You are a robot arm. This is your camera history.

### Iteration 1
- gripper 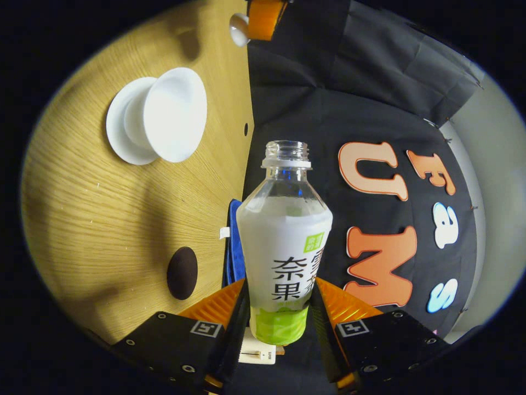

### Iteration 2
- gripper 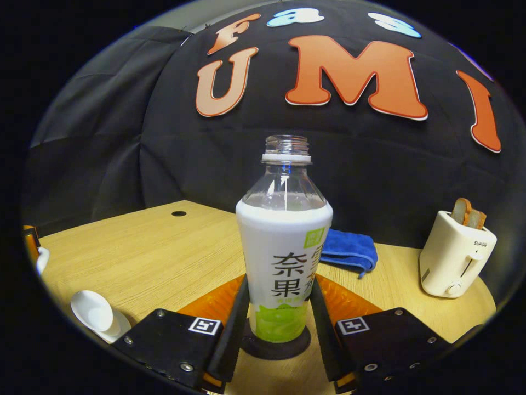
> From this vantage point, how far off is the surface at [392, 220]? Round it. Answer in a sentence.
The depth is 40 cm.
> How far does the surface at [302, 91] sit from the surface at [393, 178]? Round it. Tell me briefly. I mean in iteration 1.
Estimated: 58 cm.
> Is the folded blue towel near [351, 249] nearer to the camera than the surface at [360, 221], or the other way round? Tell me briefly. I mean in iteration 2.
the folded blue towel near [351, 249]
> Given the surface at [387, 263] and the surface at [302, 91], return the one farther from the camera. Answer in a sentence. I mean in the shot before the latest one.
It's the surface at [302, 91].
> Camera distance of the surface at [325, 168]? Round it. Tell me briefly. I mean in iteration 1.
Approximately 55 cm.
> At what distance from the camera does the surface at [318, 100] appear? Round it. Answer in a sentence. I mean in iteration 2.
The camera is 40 cm from the surface at [318, 100].
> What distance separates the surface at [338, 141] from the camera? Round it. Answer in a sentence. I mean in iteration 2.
The depth is 42 cm.
